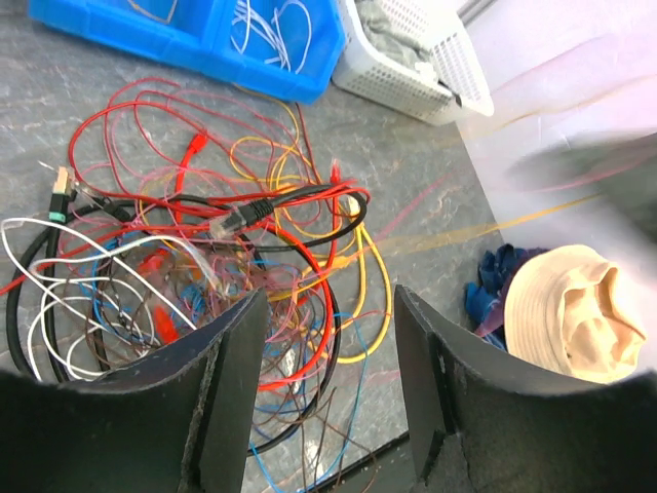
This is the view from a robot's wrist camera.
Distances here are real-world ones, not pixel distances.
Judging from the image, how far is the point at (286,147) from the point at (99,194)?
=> 23.8 cm
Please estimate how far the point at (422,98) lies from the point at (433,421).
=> 65.1 cm
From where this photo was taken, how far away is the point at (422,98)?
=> 66.3 cm
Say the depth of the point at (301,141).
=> 53.9 cm
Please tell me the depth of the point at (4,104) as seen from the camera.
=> 32.9 cm
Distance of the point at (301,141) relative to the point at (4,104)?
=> 31.1 cm
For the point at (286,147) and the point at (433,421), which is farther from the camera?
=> the point at (286,147)
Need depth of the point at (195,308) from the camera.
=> 35.1 cm
